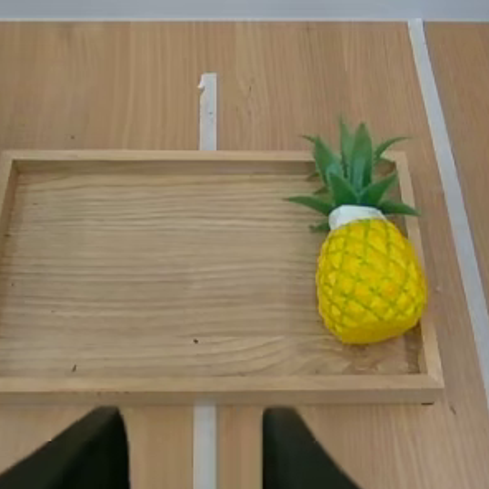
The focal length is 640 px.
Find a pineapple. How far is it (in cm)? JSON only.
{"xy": [370, 276], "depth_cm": 32.4}
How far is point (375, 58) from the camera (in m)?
0.49
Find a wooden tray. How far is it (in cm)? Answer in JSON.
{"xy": [142, 276], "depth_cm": 38.3}
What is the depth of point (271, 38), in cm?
49.6
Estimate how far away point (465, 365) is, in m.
0.37
